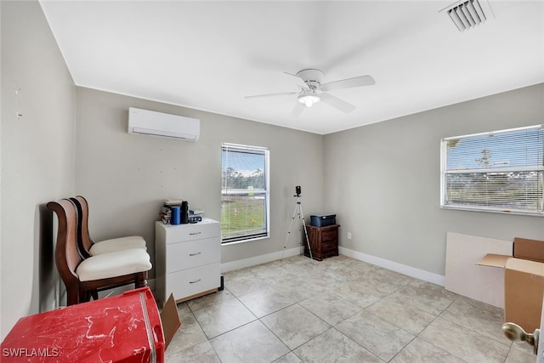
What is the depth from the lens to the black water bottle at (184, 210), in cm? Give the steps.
Edge pixels: (184, 200), (184, 223)
True span parallel to the image plane ≈ 27.6 cm
Apparent span = 223 − 200 = 23 px
Focal length ≈ 230 px
Depth = focal length × true span / apparent span = 230 × 27.6 / 23 = 276.0 cm
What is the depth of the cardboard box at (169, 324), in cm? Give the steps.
Edge pixels: (171, 293), (166, 348)
True span parallel to the image plane ≈ 30.9 cm
Apparent span = √((171 − 166)² + (348 − 293)²) = 55 px
Depth = focal length × true span / apparent span = 230 × 30.9 / 55 = 129.2 cm
